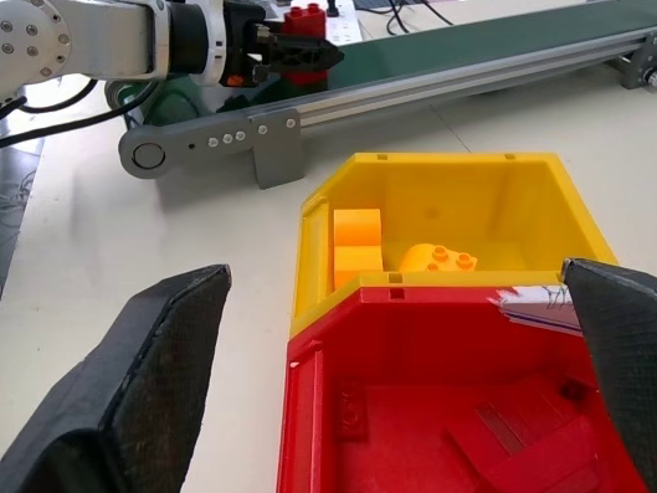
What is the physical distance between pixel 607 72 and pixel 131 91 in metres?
0.57

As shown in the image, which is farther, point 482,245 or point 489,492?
point 482,245

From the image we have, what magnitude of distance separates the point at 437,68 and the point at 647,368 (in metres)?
0.43

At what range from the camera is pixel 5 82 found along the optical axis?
1.052 ft

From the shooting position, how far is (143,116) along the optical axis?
39.9cm

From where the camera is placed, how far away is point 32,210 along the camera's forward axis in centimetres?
42.1

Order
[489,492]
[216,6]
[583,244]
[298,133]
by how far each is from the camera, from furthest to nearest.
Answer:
[298,133], [216,6], [583,244], [489,492]

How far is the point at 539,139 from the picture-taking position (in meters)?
0.50

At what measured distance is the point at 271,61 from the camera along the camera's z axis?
39.4cm

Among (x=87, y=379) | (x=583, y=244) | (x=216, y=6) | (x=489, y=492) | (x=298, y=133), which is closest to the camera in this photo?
(x=87, y=379)

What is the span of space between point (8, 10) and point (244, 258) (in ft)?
0.71

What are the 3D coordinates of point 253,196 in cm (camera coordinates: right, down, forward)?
(-6.5, -4.3, 43.1)

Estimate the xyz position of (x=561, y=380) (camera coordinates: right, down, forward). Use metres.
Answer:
(0.133, 0.077, 0.274)

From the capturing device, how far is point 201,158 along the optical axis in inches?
15.59

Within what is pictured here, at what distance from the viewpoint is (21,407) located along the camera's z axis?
11.69 inches

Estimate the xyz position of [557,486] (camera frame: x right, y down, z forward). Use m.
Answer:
(0.111, 0.116, 0.233)

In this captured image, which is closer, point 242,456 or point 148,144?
point 242,456

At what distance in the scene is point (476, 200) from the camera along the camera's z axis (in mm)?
349

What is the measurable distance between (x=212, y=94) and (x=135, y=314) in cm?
38.3

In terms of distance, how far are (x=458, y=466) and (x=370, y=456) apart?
0.05 metres

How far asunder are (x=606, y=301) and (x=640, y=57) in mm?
602

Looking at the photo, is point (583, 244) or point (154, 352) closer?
point (154, 352)

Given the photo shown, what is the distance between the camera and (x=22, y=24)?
305mm
